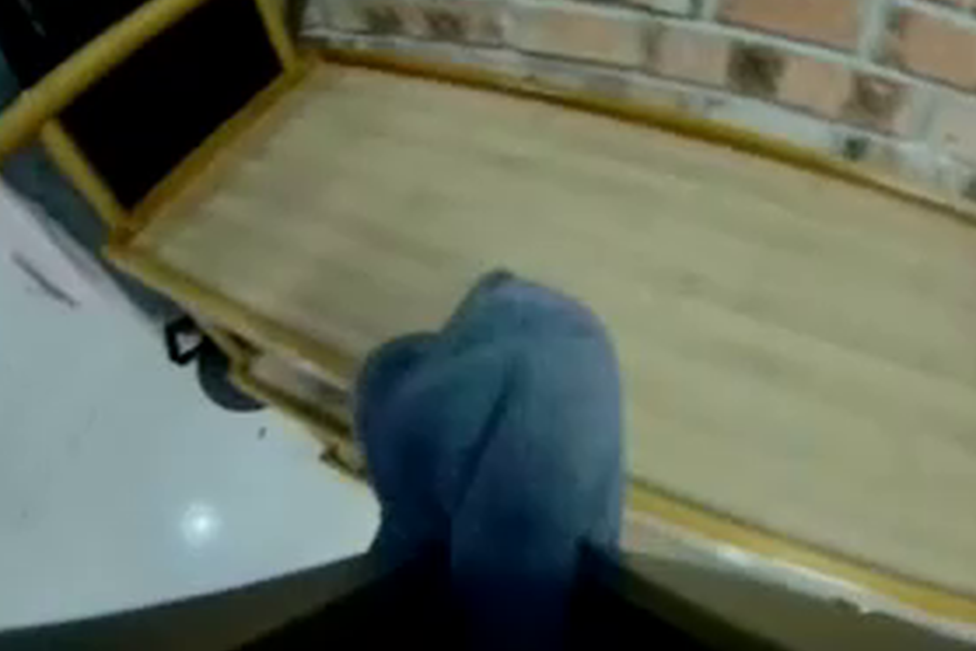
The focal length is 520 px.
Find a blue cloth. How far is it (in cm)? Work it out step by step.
Position in the image: (488, 425)
Endpoints: (368, 472), (619, 460)
Size in the image = sqrt((619 - 368)**2 + (472 - 460)**2) = 251 px
Real size ~ 5.5 cm
Depth = focal length * real size / size in the image = 520 * 5.5 / 251 = 11.4 cm
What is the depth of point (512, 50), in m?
0.48
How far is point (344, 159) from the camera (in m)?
0.41
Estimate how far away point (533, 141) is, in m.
0.40
